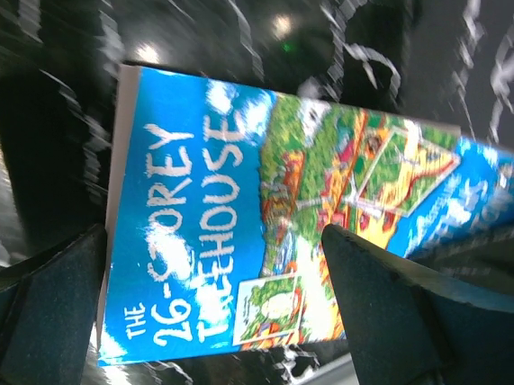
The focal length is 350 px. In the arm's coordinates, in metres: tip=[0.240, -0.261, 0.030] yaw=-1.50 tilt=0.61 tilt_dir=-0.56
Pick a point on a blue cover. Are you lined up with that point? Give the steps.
Blue cover: at (208, 195)
Going straight down, the gripper lands at: (222, 234)
Error right in the image ≈ -0.006 m
Error up in the image ≈ 0.018 m
Image right, in the arm's axes = (cos(yaw), sin(yaw)) = (cos(-1.50), sin(-1.50)) = (0.071, -0.997)
Image up, in the arm's axes = (-sin(yaw), cos(yaw)) = (0.997, 0.071)
Move = error right × image right + error up × image up = -0.006 × (0.071, -0.997) + 0.018 × (0.997, 0.071) = (0.018, 0.007) m
Goal = tip + move = (0.240, -0.261) + (0.018, 0.007) = (0.258, -0.254) m
Distance to move = √(0.018² + 0.007²) = 0.019 m
Lined up (within 0.02 m)? 0.019 < 0.02, so yes
